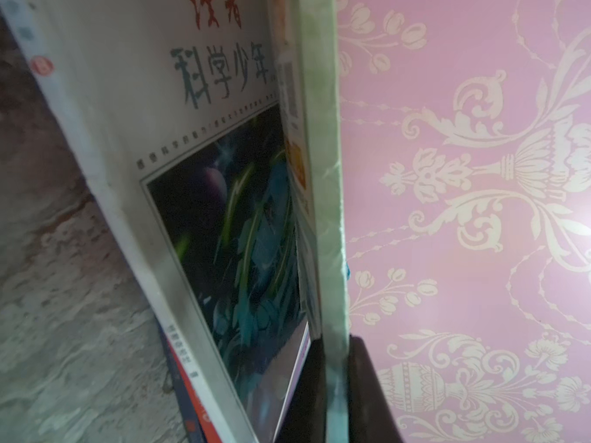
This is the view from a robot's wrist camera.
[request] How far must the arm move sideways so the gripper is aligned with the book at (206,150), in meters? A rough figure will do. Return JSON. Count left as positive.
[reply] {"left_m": 0.05}
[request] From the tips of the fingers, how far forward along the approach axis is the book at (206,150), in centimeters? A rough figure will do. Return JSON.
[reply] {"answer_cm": 5}
